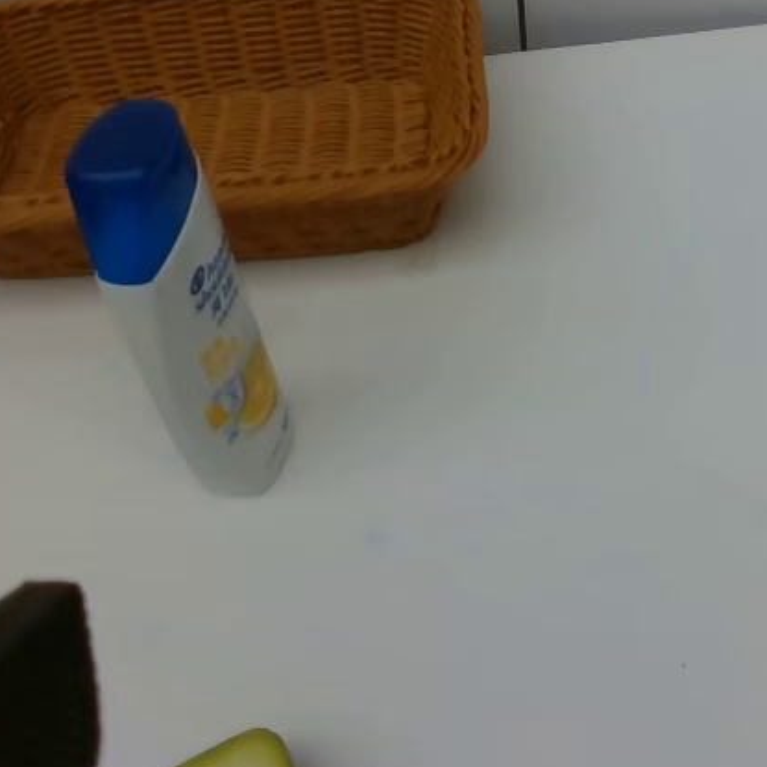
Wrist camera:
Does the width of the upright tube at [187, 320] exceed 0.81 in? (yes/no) Yes
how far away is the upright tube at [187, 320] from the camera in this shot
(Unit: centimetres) 39.3 cm
